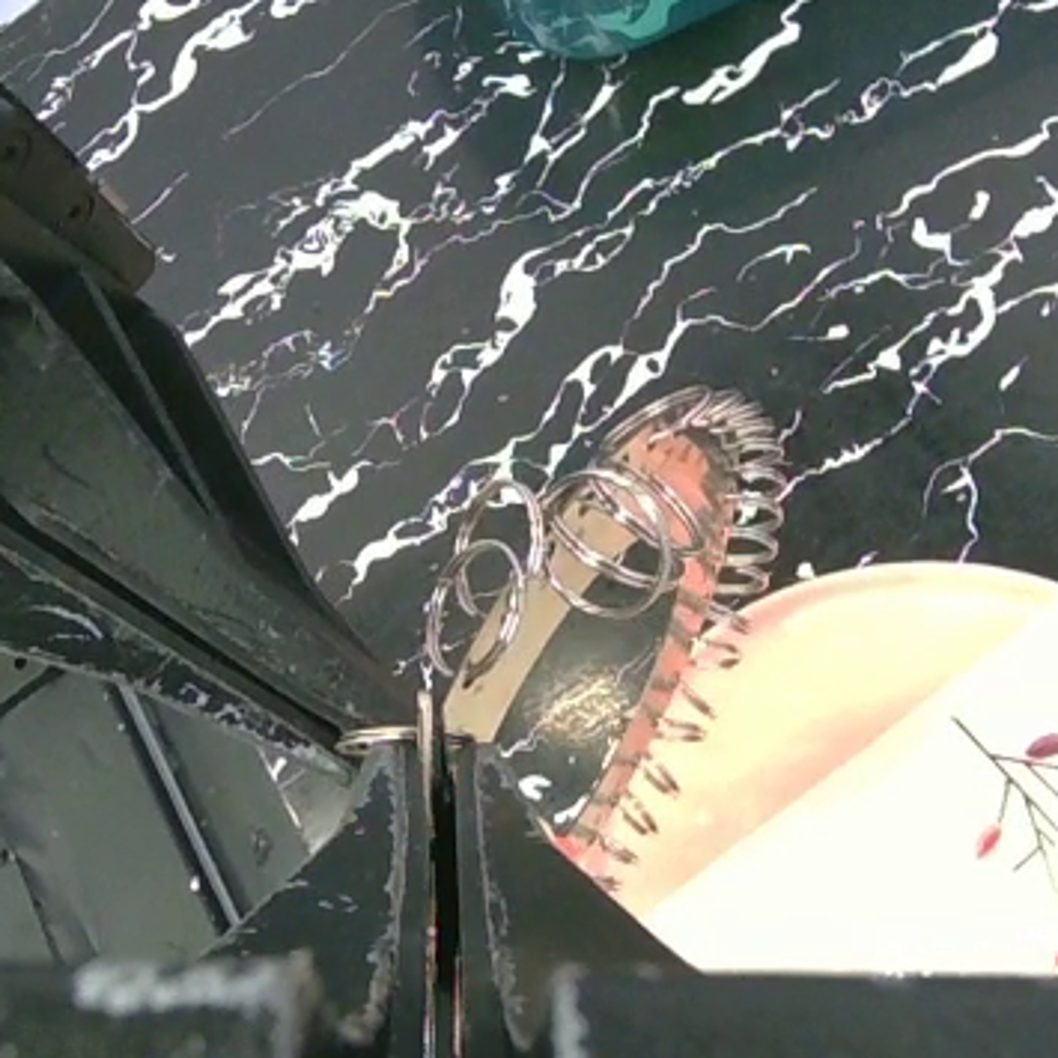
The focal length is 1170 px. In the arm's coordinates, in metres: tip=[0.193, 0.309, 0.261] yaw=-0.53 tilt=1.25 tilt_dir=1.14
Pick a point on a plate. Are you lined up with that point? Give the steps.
Plate: pixel (955, 764)
Where the gripper would land if lowered straight down: (678, 937)
Offset right in the image ≈ 0.087 m
Offset up in the image ≈ 0.047 m
Image right, in the arm's axes = (cos(yaw), sin(yaw)) = (cos(-0.53), sin(-0.53)) = (0.863, -0.506)
Image up, in the arm's axes = (-sin(yaw), cos(yaw)) = (0.506, 0.863)
Move = offset right × image right + offset up × image up = 0.087 × (0.863, -0.506) + 0.047 × (0.506, 0.863) = (0.099, -0.003) m
Goal = tip + move = (0.193, 0.309) + (0.099, -0.003) = (0.292, 0.306) m
Distance to move = √(0.099² + (-0.003)²) = 0.099 m
Lined up (within 0.02 m)? 0.099 ≥ 0.02, so no
